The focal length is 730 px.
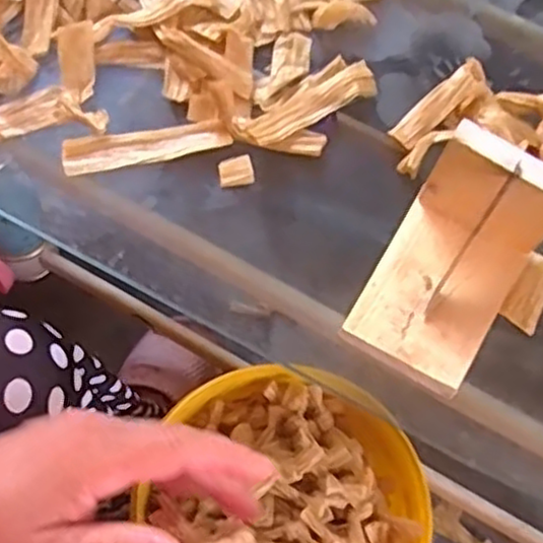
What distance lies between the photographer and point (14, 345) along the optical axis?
418 mm

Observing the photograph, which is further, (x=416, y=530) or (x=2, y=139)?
(x=416, y=530)

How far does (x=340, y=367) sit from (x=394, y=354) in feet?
0.114

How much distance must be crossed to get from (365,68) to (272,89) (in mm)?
69

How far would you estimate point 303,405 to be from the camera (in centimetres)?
67.4

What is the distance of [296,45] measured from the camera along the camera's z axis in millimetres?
537

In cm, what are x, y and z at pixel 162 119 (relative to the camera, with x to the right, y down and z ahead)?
(-7.6, -10.6, 50.8)

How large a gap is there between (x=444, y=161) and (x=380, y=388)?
0.463 ft

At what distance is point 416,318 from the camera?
1.476 ft

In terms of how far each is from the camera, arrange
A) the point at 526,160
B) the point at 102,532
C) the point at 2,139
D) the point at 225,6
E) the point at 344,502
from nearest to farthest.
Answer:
the point at 102,532
the point at 526,160
the point at 2,139
the point at 225,6
the point at 344,502

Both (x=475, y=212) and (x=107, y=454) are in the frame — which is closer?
(x=107, y=454)

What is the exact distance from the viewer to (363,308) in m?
0.449

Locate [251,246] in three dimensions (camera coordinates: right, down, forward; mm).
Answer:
(-14, -16, 481)

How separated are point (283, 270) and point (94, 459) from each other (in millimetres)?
234

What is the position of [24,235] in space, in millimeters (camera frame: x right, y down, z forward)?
(-262, -38, 751)

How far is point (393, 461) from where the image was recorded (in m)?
0.677

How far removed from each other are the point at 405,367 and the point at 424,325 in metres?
0.029

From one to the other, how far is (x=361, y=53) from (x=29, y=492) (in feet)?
1.326

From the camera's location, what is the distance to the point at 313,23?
0.548m

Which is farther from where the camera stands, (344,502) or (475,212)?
(344,502)

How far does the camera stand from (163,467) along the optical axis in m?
0.277

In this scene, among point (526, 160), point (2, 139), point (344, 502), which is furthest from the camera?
point (344, 502)

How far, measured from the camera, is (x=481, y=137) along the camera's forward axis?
426mm
